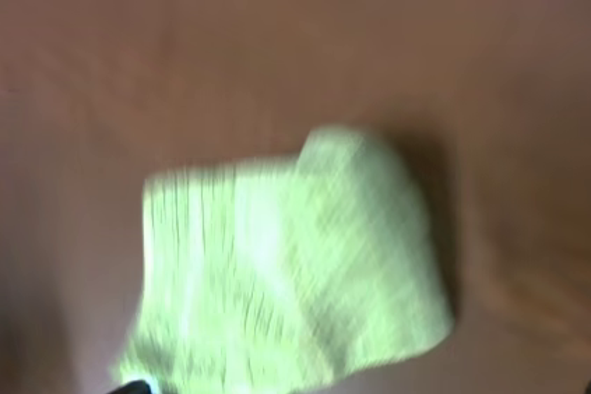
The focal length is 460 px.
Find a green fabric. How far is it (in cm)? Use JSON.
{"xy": [292, 294], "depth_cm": 27.1}
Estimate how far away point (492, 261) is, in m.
0.259
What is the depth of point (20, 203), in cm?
29.8
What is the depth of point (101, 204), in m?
0.291
